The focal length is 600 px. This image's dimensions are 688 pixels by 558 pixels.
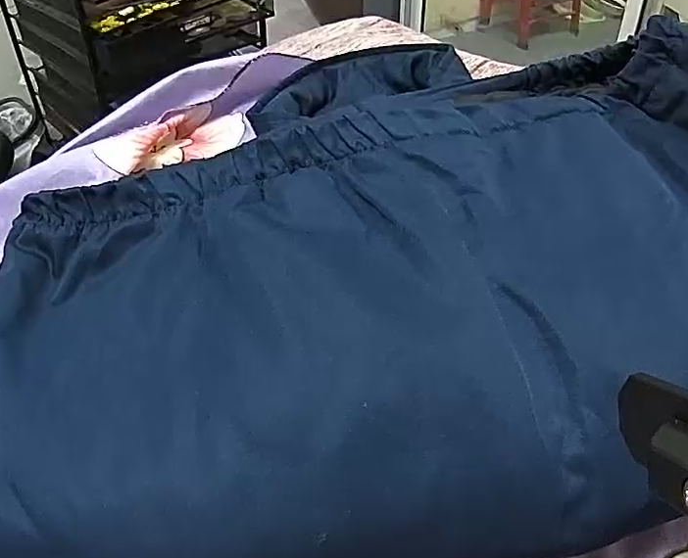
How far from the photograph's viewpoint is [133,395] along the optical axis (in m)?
0.256

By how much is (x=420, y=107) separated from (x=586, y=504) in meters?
0.235

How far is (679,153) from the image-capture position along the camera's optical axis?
342mm

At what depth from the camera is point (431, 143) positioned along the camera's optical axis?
333mm

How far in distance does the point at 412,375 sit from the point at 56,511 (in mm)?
167

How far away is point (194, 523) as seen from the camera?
224 mm

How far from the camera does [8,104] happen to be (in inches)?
53.90

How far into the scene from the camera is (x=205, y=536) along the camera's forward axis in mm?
224

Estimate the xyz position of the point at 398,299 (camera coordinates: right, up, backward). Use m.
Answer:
(0.024, -0.008, -0.265)

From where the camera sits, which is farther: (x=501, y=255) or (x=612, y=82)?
(x=612, y=82)

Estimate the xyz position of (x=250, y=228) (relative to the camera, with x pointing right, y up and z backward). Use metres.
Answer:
(-0.047, 0.026, -0.305)

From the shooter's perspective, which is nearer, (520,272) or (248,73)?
(520,272)

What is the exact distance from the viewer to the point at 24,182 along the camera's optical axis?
490 mm

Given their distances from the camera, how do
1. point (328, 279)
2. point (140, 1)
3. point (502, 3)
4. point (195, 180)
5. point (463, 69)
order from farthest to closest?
point (502, 3) > point (140, 1) > point (463, 69) > point (195, 180) > point (328, 279)

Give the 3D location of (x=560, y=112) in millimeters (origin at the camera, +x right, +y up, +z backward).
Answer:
(140, 112, -364)

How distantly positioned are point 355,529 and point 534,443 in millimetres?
82

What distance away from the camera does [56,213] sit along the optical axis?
1.129ft

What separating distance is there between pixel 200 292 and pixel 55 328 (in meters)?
0.090

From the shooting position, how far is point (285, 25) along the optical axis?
101.92 inches

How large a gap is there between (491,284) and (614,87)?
0.702 feet

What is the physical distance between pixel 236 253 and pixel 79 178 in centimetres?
26.6

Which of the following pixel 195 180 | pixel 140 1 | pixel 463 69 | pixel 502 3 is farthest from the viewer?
pixel 502 3
